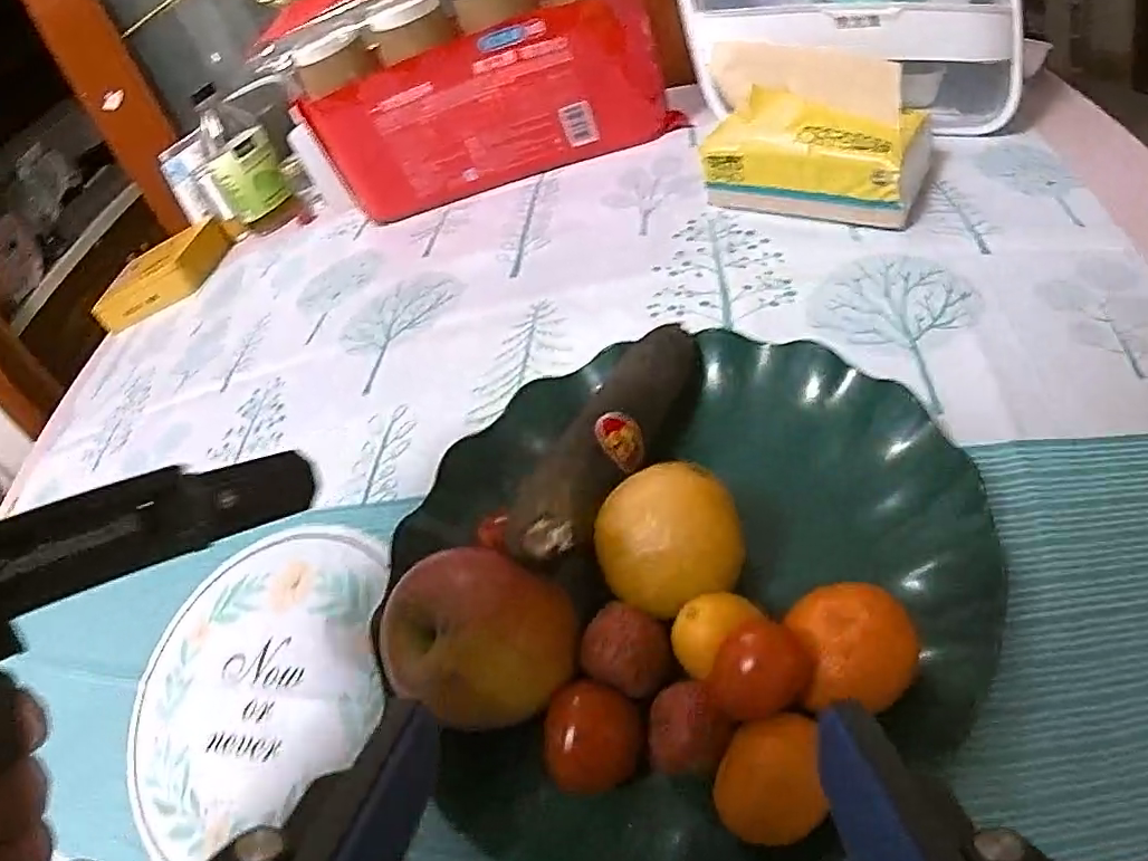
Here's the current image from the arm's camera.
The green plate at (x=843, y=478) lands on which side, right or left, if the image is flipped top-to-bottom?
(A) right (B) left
A

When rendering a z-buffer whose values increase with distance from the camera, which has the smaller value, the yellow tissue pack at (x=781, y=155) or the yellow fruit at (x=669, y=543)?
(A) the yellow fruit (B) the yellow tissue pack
A

